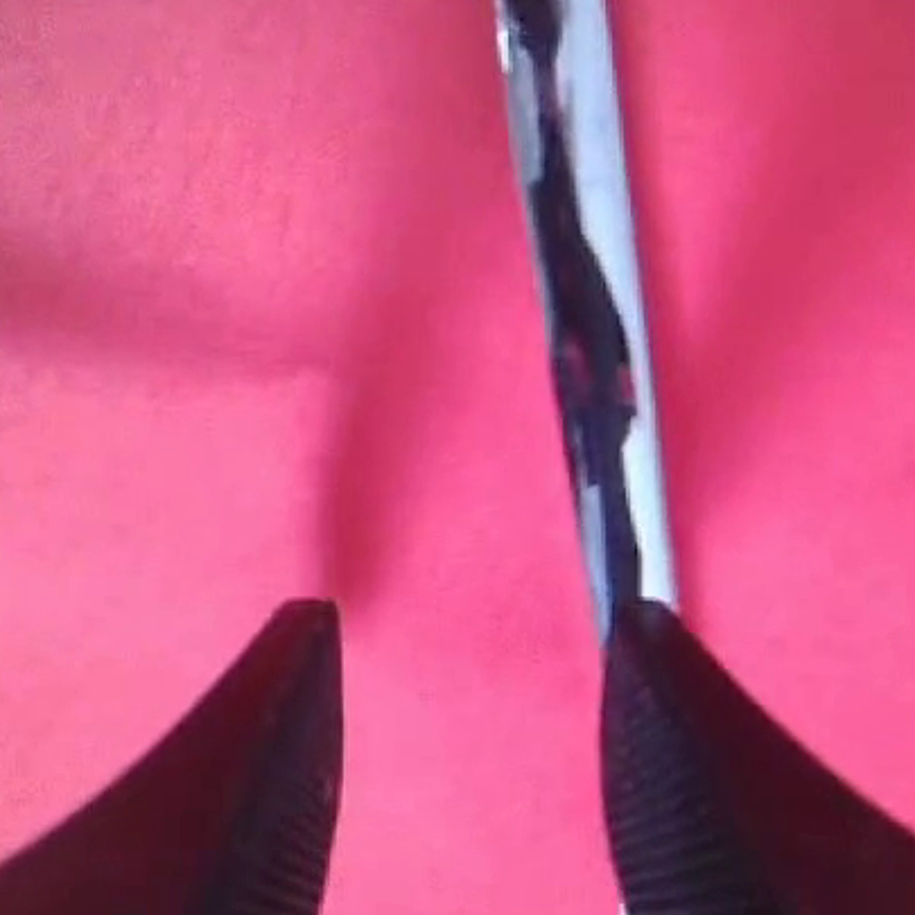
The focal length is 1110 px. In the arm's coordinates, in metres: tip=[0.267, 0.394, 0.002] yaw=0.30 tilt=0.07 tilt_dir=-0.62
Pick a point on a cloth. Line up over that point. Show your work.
Cloth: at (147, 326)
Going straight down, the gripper lands at: (476, 620)
Error right in the image: about -0.036 m
Error up in the image: about 0.036 m
Image right, in the arm's axes = (cos(yaw), sin(yaw)) = (cos(0.30), sin(0.30)) = (0.955, 0.296)
Image up, in the arm's axes = (-sin(yaw), cos(yaw)) = (-0.296, 0.955)
Move = error right * image right + error up * image up = -0.036 * (0.955, 0.296) + 0.036 * (-0.296, 0.955) = (-0.045, 0.024) m
New position = tip + move = (0.267, 0.394) + (-0.045, 0.024) = (0.222, 0.418) m
Distance to move = sqrt((-0.045)^2 + 0.024^2) = 0.051 m
Already lined up (within 0.02 m)? 0.051 >= 0.02, so no
